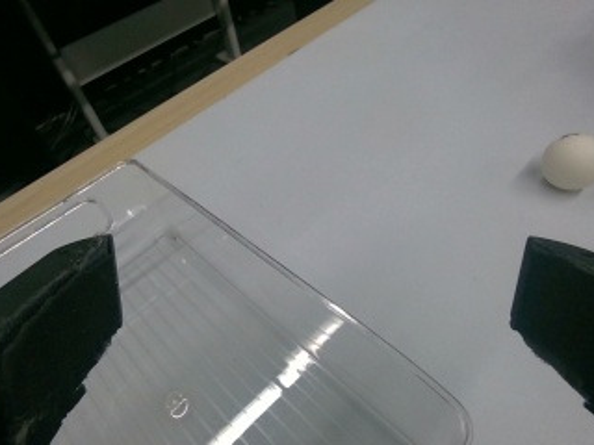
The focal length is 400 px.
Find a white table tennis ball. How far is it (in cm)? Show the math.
Position in the image: (576, 152)
Edges: (575, 134), (575, 190)
Apparent size = 190 - 134 = 56 px
Physical size ≈ 3.9 cm
Distance from the camera = focal length × physical size / apparent size = 400 × 3.9 / 56 = 27.9 cm
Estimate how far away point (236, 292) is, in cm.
28.8
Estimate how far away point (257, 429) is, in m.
0.224
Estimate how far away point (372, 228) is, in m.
0.306
